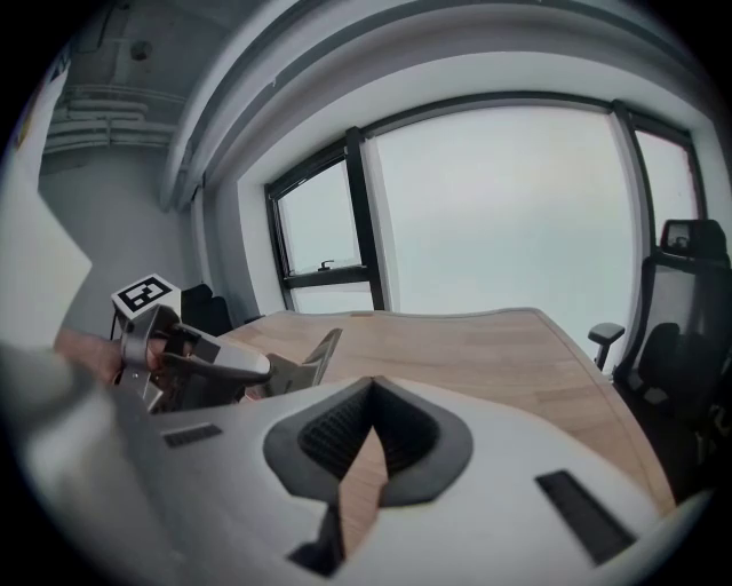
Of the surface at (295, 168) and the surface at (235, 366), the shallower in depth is the surface at (235, 366).
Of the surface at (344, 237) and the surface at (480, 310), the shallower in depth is the surface at (480, 310).
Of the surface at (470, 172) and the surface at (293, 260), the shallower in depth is the surface at (470, 172).
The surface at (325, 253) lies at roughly 1231 mm from the camera.
